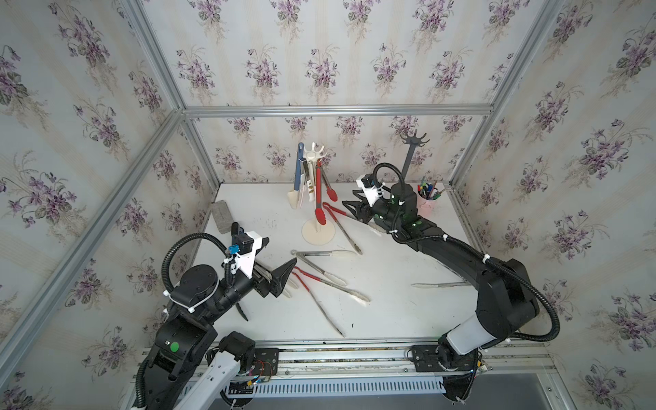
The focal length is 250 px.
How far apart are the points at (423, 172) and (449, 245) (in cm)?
76.6
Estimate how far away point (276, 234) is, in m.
1.044
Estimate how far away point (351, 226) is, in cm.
107.1
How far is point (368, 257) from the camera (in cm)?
97.9
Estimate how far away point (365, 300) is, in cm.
85.8
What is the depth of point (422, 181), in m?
1.055
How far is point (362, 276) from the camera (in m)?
0.922
